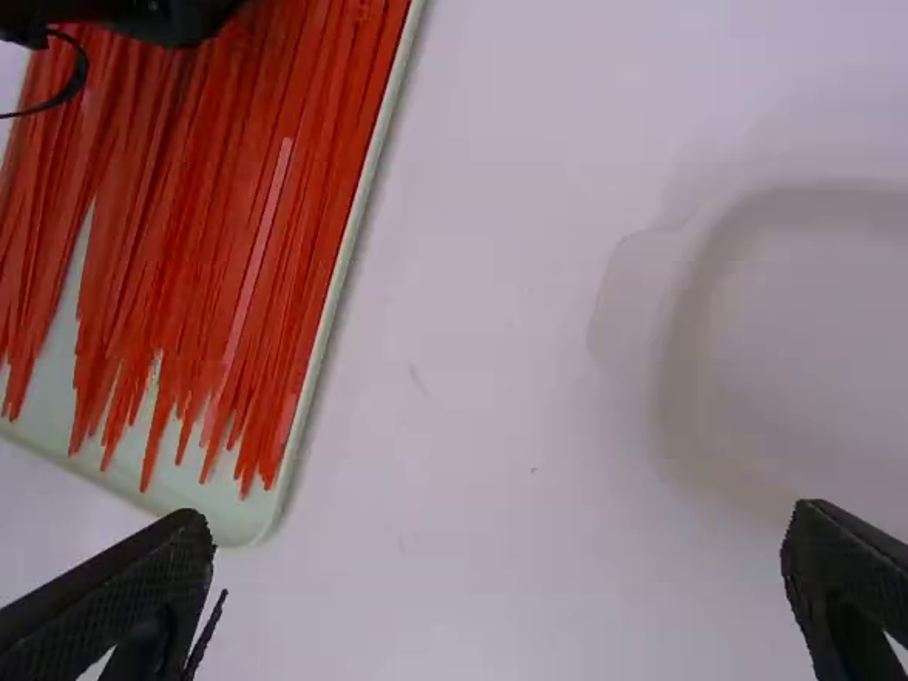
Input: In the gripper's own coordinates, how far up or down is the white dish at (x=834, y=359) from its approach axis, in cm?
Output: It's 5.1cm down.
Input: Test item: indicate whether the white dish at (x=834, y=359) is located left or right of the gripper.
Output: The white dish at (x=834, y=359)? right.
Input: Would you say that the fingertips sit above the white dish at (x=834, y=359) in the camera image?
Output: No.
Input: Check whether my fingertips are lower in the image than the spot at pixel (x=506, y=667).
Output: No.
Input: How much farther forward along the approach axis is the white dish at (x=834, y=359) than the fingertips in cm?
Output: About 14.6cm along the axis.
